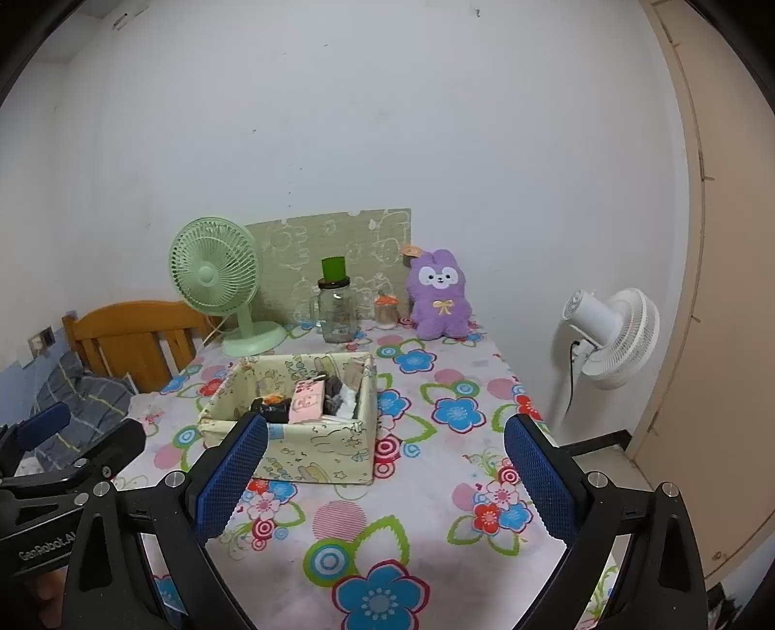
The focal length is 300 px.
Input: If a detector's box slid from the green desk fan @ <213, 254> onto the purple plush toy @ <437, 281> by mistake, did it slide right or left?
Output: Right
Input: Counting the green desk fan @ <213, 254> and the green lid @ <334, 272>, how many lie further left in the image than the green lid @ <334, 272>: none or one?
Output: One
